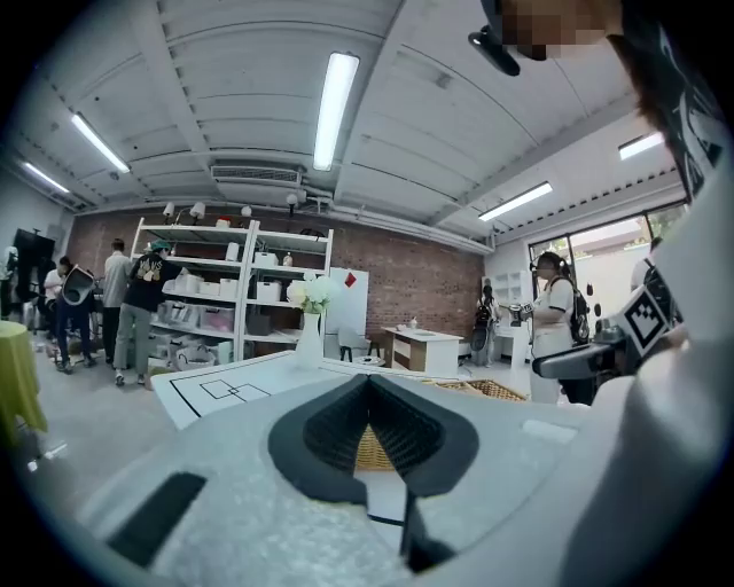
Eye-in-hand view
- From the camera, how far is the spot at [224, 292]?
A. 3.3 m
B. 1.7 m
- B.
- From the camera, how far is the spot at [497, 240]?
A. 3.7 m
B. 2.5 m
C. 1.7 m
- A.
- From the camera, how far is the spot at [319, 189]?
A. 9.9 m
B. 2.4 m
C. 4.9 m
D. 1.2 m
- B.
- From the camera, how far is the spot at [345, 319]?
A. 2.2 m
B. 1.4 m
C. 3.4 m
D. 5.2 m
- A.
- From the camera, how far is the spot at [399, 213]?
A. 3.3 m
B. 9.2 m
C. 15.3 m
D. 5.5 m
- A.
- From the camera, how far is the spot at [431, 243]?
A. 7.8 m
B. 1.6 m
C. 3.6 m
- C.
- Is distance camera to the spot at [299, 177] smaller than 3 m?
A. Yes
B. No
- A.
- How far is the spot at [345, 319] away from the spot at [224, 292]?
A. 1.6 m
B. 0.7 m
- A.
